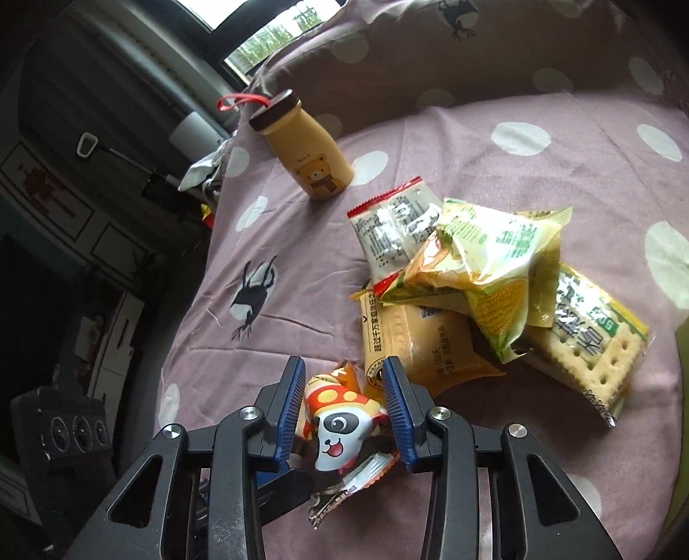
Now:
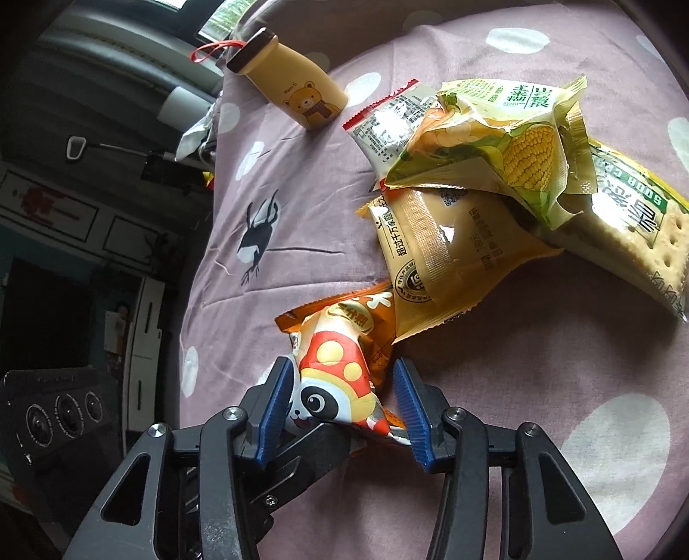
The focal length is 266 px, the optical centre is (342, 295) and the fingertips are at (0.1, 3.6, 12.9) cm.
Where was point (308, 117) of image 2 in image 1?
[315, 188]
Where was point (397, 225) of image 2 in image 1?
[379, 324]
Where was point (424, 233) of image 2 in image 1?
[398, 337]
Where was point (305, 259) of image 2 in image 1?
[296, 332]
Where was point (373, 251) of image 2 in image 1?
[359, 338]
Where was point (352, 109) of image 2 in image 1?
[357, 190]
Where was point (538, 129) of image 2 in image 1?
[511, 284]
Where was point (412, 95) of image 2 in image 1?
[414, 200]
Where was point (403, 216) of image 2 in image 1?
[386, 317]
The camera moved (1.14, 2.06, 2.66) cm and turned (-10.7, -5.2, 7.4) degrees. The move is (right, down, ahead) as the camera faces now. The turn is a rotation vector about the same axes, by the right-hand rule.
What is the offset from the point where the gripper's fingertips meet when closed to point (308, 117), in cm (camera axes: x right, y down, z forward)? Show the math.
Same point in image 1: (315, 188)
Lens distortion: too large to triangulate
Depth ≈ 24.7 cm
Right of the camera ≈ -3.7 cm
Down from the camera ≈ -19.7 cm
Offset = (right, down, depth) - fingertips = (-3.7, -19.7, 24.7) - (0.1, 3.6, 12.9) = (-3.8, -23.3, 11.8) cm
Would the fingertips close on that exact spot? no
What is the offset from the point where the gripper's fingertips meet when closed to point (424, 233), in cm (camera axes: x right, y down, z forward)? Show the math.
Same point in image 1: (398, 337)
Lens distortion: too large to triangulate
Depth ≈ 11.2 cm
Right of the camera ≈ 3.6 cm
Down from the camera ≈ -2.7 cm
Offset = (right, down, depth) - fingertips = (3.6, -2.7, 11.2) - (0.1, 3.6, 12.9) = (3.5, -6.3, -1.7) cm
Would the fingertips close on that exact spot? no
